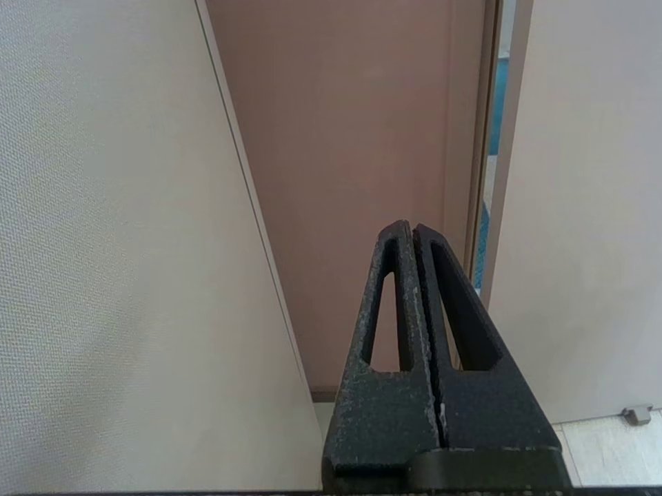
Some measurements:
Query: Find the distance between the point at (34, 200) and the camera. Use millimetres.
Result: 220 mm
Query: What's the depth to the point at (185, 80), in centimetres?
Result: 39.6 cm
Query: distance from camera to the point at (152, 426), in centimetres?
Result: 30.7 cm
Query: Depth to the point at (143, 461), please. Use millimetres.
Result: 294 mm
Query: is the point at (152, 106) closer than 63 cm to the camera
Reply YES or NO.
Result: YES
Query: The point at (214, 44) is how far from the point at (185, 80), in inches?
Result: 4.2 in
